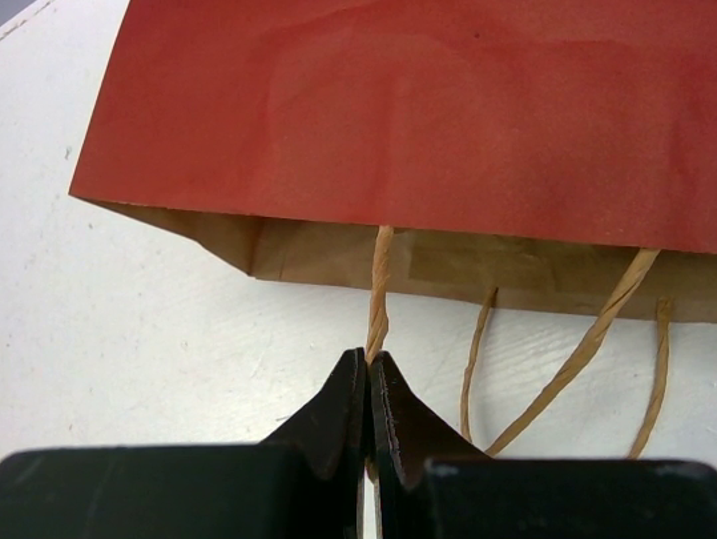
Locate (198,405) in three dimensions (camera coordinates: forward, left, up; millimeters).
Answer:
(299, 91, -78)

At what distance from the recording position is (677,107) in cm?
13.1

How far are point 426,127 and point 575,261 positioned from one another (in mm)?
112

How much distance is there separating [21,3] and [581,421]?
584 mm

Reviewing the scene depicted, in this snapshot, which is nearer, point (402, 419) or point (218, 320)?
point (402, 419)

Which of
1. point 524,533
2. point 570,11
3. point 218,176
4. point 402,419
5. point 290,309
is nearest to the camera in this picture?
point 524,533

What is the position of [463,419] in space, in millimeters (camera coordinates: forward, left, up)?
(236, -48, -69)

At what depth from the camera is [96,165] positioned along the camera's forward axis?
7.41 inches

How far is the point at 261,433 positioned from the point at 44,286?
0.707 feet

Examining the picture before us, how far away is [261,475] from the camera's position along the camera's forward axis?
3.4 cm

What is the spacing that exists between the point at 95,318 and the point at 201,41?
0.23 m

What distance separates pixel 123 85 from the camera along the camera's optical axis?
0.19 m

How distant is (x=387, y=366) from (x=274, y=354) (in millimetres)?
165

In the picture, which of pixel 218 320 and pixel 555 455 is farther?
pixel 218 320

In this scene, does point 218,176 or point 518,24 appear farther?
point 218,176

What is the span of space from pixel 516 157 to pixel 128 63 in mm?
146

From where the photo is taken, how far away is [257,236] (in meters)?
0.29

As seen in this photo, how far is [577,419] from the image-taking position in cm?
21.8

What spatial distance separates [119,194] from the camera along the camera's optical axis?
184mm

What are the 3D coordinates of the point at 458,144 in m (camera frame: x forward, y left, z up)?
(0.149, -0.029, 0.036)

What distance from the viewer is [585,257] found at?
0.740ft

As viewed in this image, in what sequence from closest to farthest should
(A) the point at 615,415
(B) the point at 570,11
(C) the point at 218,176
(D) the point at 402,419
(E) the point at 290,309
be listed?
1. (D) the point at 402,419
2. (B) the point at 570,11
3. (C) the point at 218,176
4. (A) the point at 615,415
5. (E) the point at 290,309

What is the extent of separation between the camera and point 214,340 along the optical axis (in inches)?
12.04
